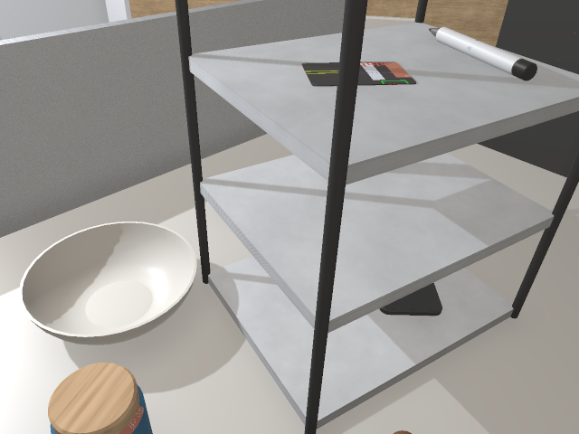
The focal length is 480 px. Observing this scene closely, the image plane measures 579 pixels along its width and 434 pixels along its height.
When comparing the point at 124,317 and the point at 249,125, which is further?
the point at 249,125

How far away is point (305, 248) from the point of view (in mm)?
419

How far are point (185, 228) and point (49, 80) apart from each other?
0.259 m

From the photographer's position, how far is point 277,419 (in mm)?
442

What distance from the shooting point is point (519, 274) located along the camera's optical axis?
61.7 centimetres

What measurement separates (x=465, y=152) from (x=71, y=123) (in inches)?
26.17

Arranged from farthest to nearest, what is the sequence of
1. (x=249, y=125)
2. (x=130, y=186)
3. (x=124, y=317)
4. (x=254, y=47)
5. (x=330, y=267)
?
(x=249, y=125) → (x=130, y=186) → (x=124, y=317) → (x=254, y=47) → (x=330, y=267)

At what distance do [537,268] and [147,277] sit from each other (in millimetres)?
442

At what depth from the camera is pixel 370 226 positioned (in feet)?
1.470

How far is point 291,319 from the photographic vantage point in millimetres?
524

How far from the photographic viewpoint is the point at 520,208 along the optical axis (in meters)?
0.481

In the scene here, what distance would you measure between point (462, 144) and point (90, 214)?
546mm

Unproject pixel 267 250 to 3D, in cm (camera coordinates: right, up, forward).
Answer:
(-1.9, -2.9, 41.4)

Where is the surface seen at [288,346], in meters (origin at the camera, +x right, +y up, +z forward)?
(-0.001, -0.133, 0.494)

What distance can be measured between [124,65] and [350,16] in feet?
1.805

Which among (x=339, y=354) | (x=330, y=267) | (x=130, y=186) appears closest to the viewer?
(x=330, y=267)

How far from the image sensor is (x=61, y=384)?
35.0cm

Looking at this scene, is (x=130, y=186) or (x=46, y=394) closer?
(x=46, y=394)

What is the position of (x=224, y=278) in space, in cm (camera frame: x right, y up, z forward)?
(-7.7, -7.3, 57.4)

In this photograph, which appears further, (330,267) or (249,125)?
(249,125)

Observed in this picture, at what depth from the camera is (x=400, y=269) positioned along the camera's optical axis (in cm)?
40.0

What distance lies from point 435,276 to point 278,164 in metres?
0.219

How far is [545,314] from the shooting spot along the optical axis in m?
0.562
